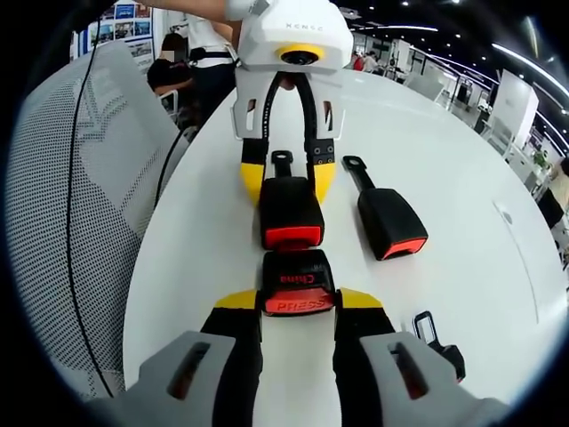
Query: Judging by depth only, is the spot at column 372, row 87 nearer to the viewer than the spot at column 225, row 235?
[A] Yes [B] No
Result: [B]
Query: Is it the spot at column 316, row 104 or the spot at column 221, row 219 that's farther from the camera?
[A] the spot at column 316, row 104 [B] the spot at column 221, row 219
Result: [B]
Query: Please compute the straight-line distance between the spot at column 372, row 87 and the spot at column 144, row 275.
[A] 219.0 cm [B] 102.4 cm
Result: [B]
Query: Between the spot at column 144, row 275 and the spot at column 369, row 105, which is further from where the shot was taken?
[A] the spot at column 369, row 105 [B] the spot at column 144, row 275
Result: [A]
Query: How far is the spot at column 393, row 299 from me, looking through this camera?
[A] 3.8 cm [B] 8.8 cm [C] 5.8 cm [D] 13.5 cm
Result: [D]
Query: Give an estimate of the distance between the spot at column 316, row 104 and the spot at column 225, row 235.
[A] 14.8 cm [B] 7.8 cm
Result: [A]
